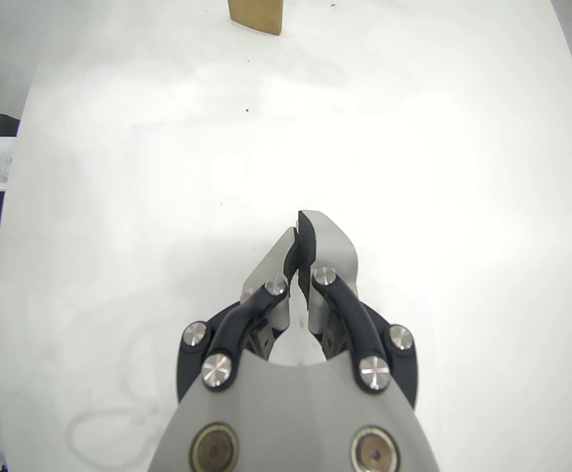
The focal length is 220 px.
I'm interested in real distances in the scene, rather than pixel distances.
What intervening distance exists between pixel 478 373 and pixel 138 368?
0.816ft

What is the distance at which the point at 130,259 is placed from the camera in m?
0.137

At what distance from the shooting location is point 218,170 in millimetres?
153

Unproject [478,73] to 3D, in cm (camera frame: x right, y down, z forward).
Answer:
(18.5, -14.8, 19.9)

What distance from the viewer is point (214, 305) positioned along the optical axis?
13.9cm

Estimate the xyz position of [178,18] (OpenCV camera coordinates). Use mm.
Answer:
(-98, -176, 170)

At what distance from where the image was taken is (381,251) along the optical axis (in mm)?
159

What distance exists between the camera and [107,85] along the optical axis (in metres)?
0.153

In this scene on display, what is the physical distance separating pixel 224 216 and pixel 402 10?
26.2 centimetres

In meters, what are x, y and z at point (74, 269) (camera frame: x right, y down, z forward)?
(-0.146, 0.032, 0.131)

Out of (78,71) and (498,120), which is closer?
(78,71)

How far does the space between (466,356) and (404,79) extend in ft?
0.770

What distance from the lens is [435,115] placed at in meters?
0.184

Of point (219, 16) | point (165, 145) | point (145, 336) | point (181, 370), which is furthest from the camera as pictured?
point (219, 16)

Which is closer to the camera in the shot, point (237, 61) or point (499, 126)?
point (237, 61)

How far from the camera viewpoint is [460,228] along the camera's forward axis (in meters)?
0.171

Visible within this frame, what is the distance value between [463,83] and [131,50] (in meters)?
0.296

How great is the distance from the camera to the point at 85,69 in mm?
153

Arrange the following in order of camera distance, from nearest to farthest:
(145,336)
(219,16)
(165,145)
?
1. (145,336)
2. (165,145)
3. (219,16)

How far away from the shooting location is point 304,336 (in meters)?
0.142

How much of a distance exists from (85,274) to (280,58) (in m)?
0.218

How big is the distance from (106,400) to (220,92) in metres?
0.231
